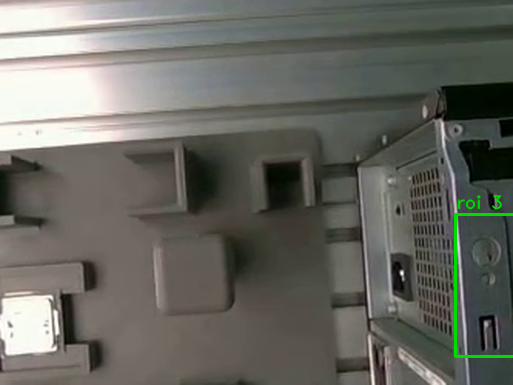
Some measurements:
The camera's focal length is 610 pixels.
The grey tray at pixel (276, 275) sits 36.7 centimeters from the camera.
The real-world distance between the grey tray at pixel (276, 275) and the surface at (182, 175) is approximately 8.7 centimeters.
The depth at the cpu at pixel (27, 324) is 35.0 centimeters.
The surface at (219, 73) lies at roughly 38.1 centimeters from the camera.
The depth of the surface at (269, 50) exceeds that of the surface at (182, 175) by 5.1 centimeters.
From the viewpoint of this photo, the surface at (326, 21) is 38.3 centimeters away.
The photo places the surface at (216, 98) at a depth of 38.0 centimeters.
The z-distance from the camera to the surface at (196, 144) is 37.1 centimeters.
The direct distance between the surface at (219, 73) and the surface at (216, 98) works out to 1.6 centimeters.
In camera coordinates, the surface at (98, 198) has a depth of 36.8 centimeters.
